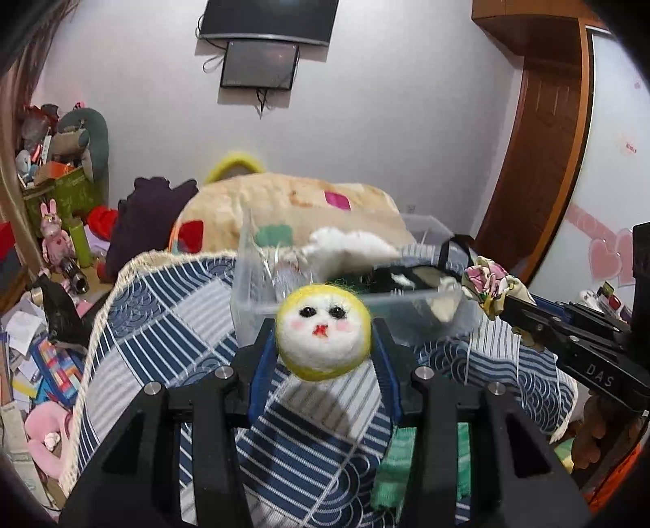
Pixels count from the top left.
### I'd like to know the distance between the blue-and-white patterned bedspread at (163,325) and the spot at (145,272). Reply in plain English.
~10 centimeters

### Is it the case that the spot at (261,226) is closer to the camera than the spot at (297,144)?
yes

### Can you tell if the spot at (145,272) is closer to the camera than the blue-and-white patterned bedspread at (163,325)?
no

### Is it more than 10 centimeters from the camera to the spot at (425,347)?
yes

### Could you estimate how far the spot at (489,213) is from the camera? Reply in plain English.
About 193 centimeters.

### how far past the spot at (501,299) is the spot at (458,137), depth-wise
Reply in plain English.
Just about 141 centimeters.

